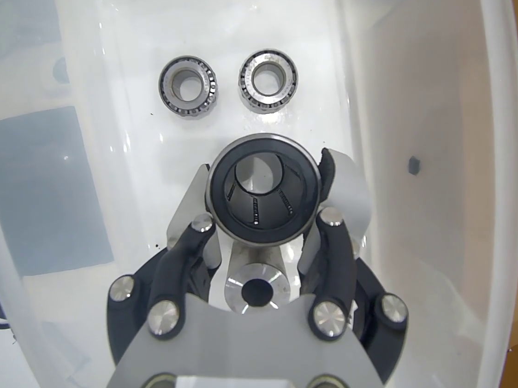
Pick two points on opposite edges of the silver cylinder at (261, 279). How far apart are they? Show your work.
Physical size ≈ 3.5 cm
Endpoints: (227, 276), (289, 283)
Size in the image = √((289 − 227)² + (283 − 276)²) = 62 px
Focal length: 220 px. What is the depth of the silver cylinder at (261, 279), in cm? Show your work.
Depth = focal length × physical size ÷ size in the image = 220 × 3.5 ÷ 62 = 12.4 cm
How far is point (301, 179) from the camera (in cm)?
9.9
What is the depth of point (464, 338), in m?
0.09
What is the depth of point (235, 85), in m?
0.15
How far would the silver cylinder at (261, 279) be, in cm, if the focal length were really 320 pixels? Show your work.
Depth = focal length × physical size ÷ size in the image = 320 × 3.5 ÷ 62 = 18.1 cm
